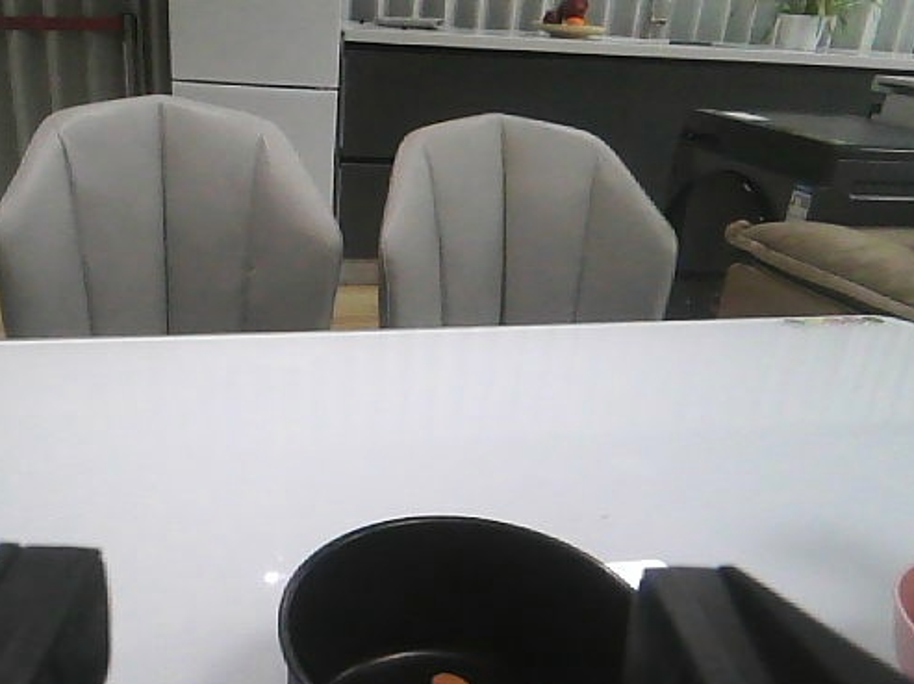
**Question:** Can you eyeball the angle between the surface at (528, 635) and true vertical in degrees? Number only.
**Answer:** 3

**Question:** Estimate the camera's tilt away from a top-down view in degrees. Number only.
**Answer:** 69

